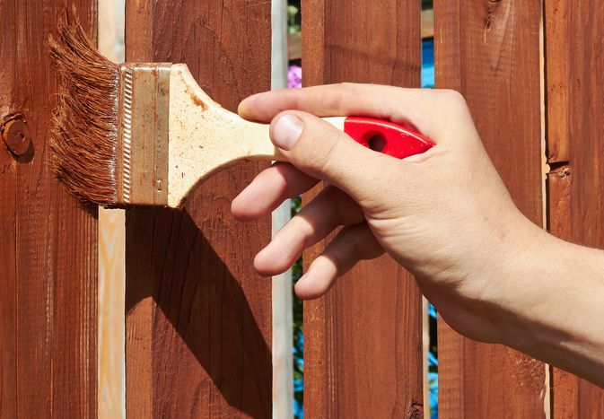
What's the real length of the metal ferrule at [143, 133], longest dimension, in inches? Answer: 2.5 inches
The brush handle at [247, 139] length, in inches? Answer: 4.6 inches
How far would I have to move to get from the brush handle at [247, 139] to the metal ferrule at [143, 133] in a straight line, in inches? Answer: 1.9 inches
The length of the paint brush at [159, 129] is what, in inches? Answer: 6.6 inches
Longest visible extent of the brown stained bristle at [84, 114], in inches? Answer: 3.5 inches
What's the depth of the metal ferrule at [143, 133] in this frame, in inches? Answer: 21.3 inches
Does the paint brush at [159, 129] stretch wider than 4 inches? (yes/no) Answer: no
